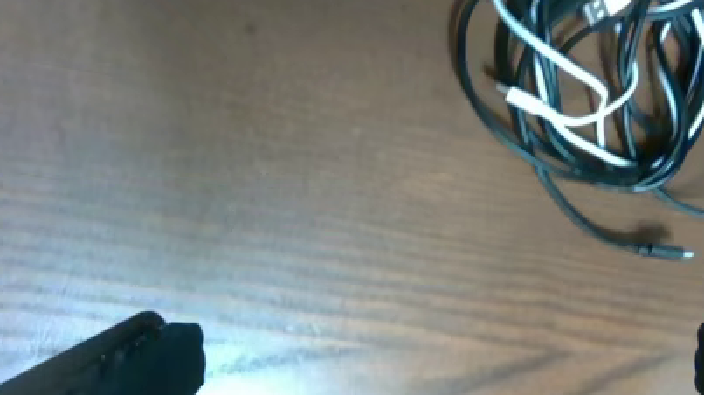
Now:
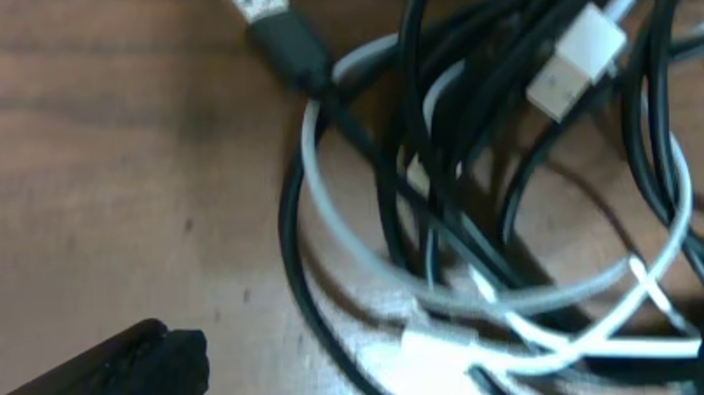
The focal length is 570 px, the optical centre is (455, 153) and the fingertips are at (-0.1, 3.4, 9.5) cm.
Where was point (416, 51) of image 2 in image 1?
out of view
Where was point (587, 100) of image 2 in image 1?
[605, 22]
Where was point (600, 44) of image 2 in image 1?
out of view
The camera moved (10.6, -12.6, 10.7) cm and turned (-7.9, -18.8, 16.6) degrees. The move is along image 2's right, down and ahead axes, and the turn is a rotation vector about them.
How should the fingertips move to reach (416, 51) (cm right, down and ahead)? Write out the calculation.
Same point in image 1: out of view, so can't triangulate
Depth ≈ 13.6 cm
Right of the camera = (x − centre x) × depth ÷ focal length = (416 − 455) × 13.6 ÷ 570 = -0.9 cm
Down from the camera = (y − centre y) × depth ÷ focal length = (51 − 153) × 13.6 ÷ 570 = -2.4 cm
Offset = (right, down, depth) − fingertips = (-0.9, -2.4, 13.6) − (-0.1, 3.4, 9.5) = (-0.8, -5.8, 4.1) cm
Is that point where the fingertips would close? no
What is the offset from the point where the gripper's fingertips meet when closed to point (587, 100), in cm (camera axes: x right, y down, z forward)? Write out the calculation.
Same point in image 1: (605, 22)
Lens distortion: small
Without the rotation = (605, 22) rotated by (7.9, 18.8, -16.6) degrees = (775, -167)
Disparity in y = -167 − 100 = -267 px
Pixels from centre = -167 − 153 = -320 px
Depth = (focal length × move down − pixels from centre × move ahead) ÷ disparity = (570 × (-12.6) − (-320) × 10.7) ÷ (-267) = (-7182 − (-3424)) ÷ (-267) = -3758 ÷ (-267) = 14.1 cm
Right of the camera = (x − centre x) × depth ÷ focal length = (587 − 455) × 14.1 ÷ 570 = 3.3 cm
Down from the camera = (y − centre y) × depth ÷ focal length = (100 − 153) × 14.1 ÷ 570 = -1.3 cm
Offset = (right, down, depth) − fingertips = (3.3, -1.3, 14.1) − (-0.1, 3.4, 9.5) = (3.4, -4.7, 4.6) cm
Is that point where the fingertips would close? no
